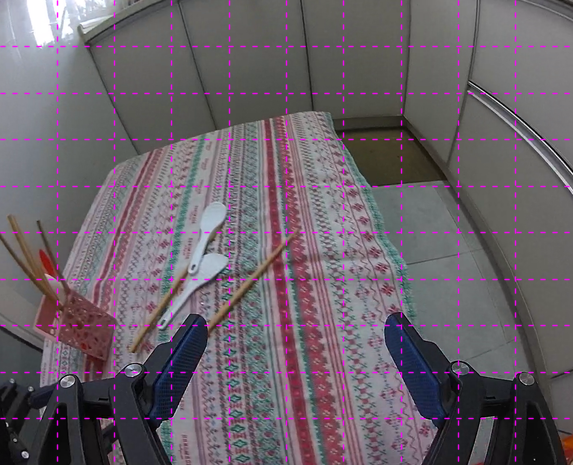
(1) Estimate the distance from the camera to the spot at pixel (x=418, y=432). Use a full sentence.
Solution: The range from the camera to the spot at pixel (x=418, y=432) is 17.7 centimetres.
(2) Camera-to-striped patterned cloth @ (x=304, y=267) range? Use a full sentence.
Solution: The photo places the striped patterned cloth @ (x=304, y=267) at a depth of 31.9 centimetres.
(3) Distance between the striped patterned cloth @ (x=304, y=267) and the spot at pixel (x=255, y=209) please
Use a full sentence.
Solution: The segment joining the striped patterned cloth @ (x=304, y=267) and the spot at pixel (x=255, y=209) has a length of 13.4 centimetres.
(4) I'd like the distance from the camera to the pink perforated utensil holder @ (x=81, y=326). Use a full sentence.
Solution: The scene depth at the pink perforated utensil holder @ (x=81, y=326) is 23.6 centimetres.
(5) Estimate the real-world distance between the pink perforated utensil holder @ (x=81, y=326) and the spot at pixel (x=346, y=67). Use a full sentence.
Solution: Measured in 3D, the distance from the pink perforated utensil holder @ (x=81, y=326) to the spot at pixel (x=346, y=67) is 106.5 centimetres.
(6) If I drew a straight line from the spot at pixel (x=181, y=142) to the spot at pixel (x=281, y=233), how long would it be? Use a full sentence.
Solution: The distance separating the spot at pixel (x=181, y=142) and the spot at pixel (x=281, y=233) is roughly 41.1 centimetres.
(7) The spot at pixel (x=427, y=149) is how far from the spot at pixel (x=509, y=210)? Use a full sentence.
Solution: The segment joining the spot at pixel (x=509, y=210) and the spot at pixel (x=427, y=149) has a length of 51.3 centimetres.
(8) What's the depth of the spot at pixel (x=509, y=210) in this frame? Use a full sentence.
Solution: Measured from the camera, the spot at pixel (x=509, y=210) is 47.0 centimetres away.
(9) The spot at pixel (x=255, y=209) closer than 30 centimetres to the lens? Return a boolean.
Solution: false
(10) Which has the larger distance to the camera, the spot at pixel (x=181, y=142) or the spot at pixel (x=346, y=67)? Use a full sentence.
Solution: Between the spot at pixel (x=181, y=142) and the spot at pixel (x=346, y=67), the object deeper in the scene is the spot at pixel (x=346, y=67).
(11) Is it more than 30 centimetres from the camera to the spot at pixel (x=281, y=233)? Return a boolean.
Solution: true
